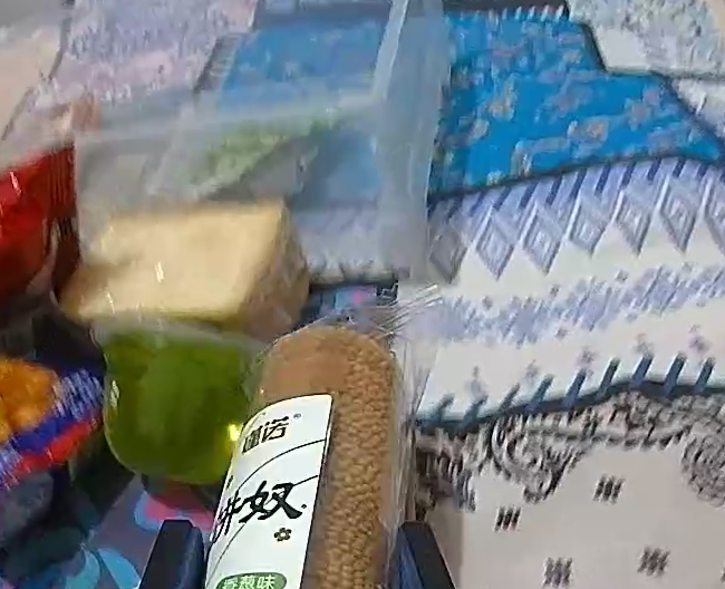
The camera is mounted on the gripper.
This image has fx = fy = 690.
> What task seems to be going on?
Picking up or placing packaged snacks
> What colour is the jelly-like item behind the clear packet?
Bright green
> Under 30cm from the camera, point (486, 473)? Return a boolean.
True
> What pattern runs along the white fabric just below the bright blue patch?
It has a row of blue-grey diamond shapes.
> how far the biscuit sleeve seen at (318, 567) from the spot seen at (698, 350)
Approx. 14.1cm.
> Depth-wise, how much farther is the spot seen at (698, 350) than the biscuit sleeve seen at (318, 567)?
Approx. 8.8cm.
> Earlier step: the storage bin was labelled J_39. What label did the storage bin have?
The storage bin was labelled J_39.
